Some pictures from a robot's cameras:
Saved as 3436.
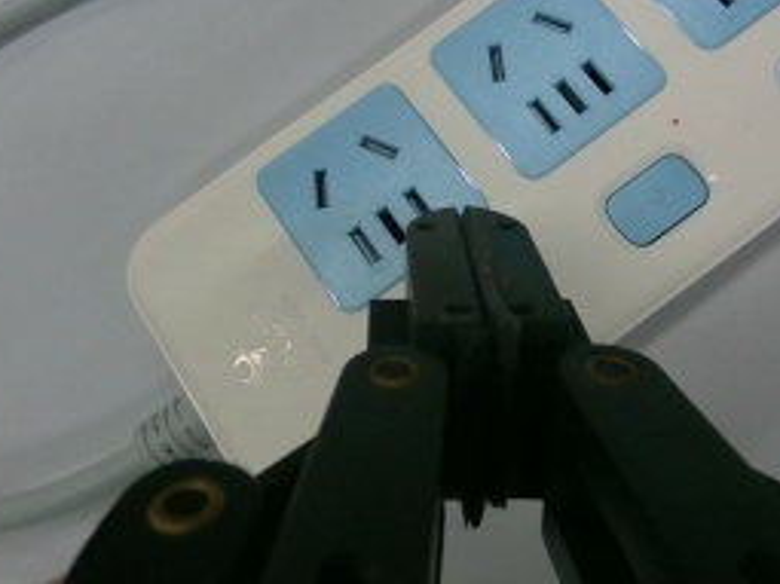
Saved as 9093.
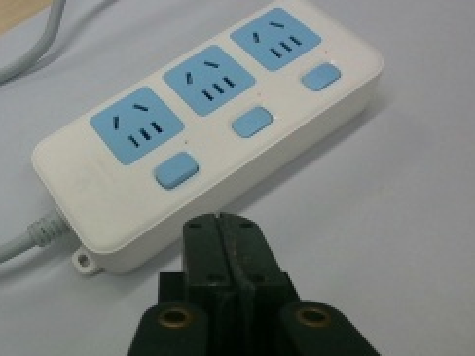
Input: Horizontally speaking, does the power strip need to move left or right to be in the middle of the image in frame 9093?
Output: right
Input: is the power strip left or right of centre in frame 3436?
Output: right
